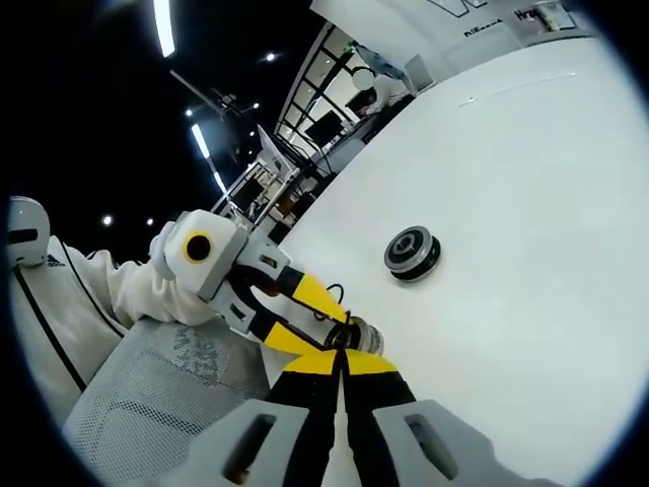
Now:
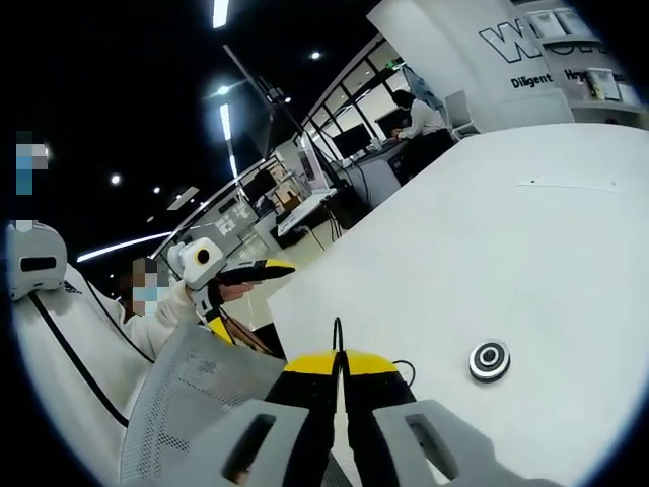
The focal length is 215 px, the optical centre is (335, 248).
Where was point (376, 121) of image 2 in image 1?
[347, 105]
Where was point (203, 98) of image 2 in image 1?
[176, 123]
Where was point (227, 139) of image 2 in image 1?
[207, 158]
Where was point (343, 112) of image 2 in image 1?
[314, 105]
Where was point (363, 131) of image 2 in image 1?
[334, 117]
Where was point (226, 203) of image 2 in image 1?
hidden
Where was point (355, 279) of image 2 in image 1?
[312, 235]
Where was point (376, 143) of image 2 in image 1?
[349, 125]
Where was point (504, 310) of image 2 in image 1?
[433, 204]
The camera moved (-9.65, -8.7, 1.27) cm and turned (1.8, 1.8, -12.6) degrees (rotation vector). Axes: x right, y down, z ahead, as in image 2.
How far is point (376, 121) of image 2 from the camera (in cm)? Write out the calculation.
In image 1: (347, 105)
Lens distortion: too large to triangulate
Depth ≈ 325.5 cm
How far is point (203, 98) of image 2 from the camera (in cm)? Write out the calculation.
In image 1: (176, 123)
Lens distortion: too large to triangulate
Depth ≈ 195.7 cm
